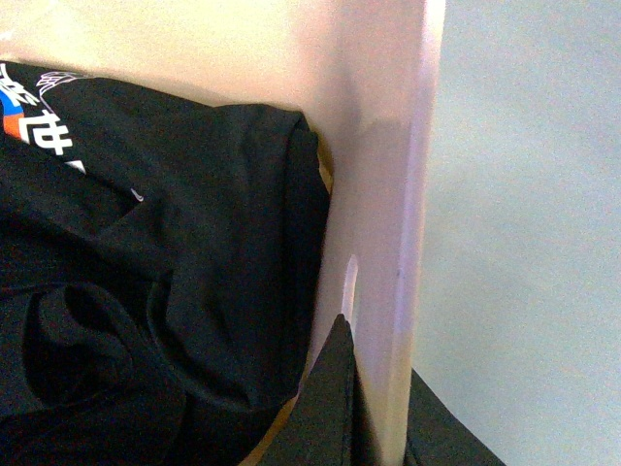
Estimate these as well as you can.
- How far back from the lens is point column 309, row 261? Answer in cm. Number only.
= 19.7
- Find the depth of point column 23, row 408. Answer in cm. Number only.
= 18.4
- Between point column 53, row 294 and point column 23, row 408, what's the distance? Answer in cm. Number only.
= 5.4
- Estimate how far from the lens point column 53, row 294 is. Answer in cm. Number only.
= 19.7
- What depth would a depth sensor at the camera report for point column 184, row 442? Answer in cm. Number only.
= 20.5
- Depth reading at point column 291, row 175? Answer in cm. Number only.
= 20.0
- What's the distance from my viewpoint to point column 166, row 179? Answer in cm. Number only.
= 19.3
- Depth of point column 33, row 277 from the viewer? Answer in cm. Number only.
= 20.3
